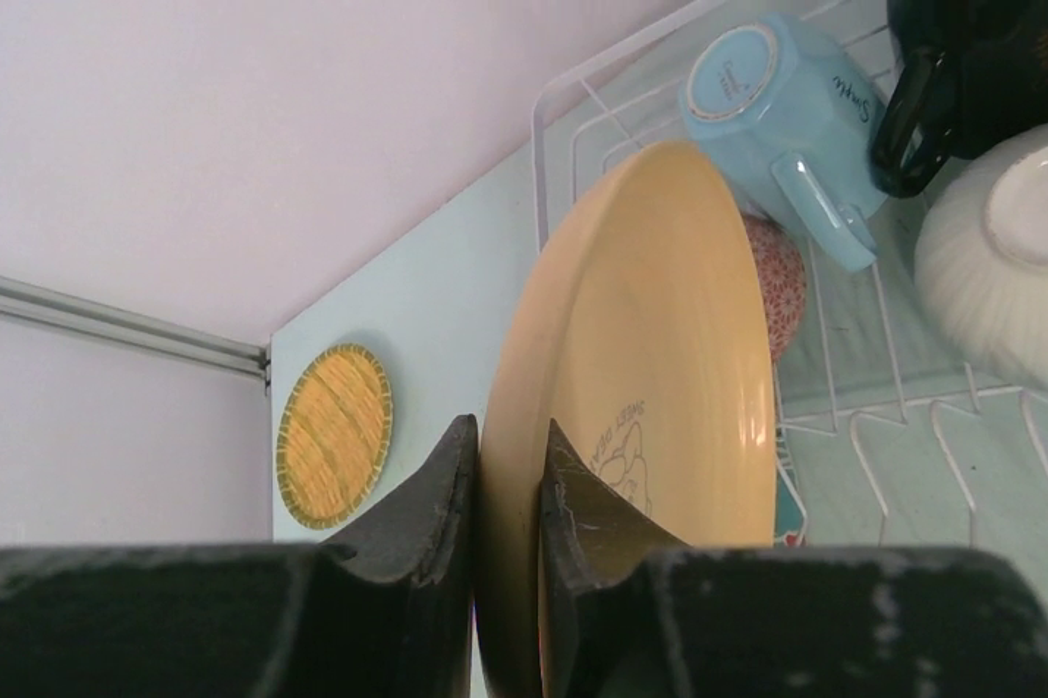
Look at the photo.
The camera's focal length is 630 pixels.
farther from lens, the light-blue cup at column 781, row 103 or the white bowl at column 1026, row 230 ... light-blue cup
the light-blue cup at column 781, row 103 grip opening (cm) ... 7.8
